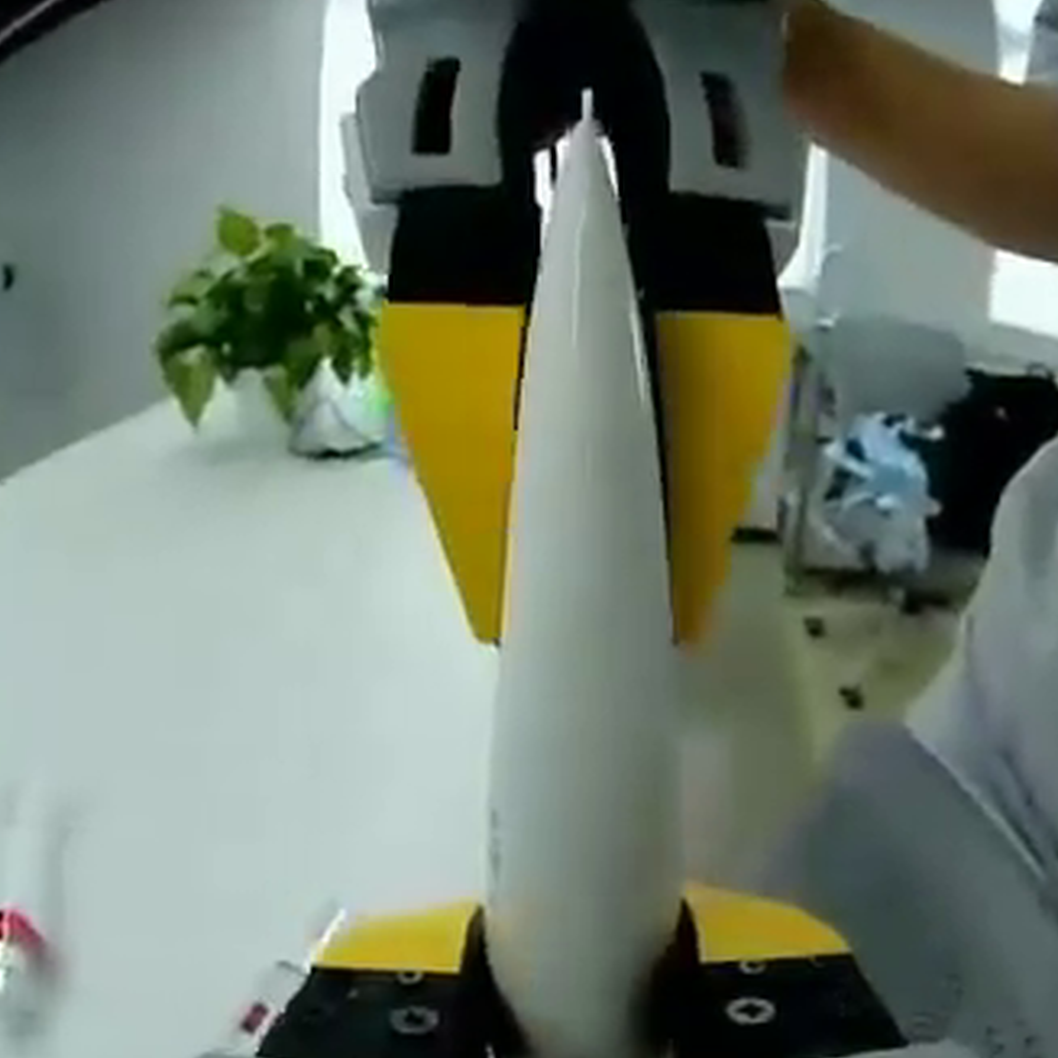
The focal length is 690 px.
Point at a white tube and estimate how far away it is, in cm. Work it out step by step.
Position in the image: (587, 852)
Endpoints: (499, 684), (674, 684)
Apparent size = 674 - 499 = 175 px
Physical size: about 2.1 cm
Depth = focal length * physical size / apparent size = 690 * 2.1 / 175 = 8.3 cm
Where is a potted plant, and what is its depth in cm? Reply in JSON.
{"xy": [270, 308], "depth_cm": 85.2}
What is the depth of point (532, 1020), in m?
0.08
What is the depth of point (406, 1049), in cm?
6.3
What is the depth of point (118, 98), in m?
1.77
